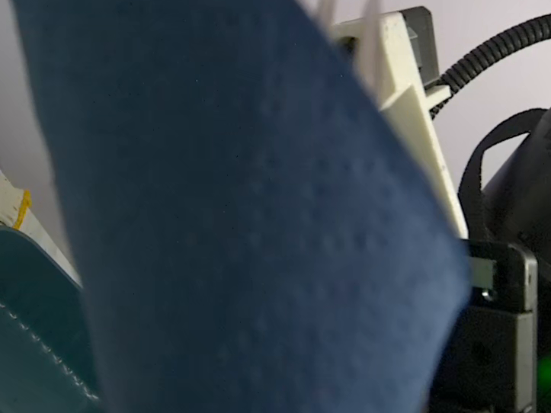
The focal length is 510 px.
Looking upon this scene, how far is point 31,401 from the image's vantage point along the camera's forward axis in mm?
483

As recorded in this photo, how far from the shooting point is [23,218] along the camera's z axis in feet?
1.977

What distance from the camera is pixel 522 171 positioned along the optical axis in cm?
23.4

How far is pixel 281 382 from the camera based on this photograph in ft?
0.224

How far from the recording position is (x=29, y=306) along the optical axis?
0.508 metres

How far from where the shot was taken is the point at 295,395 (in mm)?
69

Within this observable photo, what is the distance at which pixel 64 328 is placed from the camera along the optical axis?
0.522 meters

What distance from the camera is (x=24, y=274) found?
0.495 metres
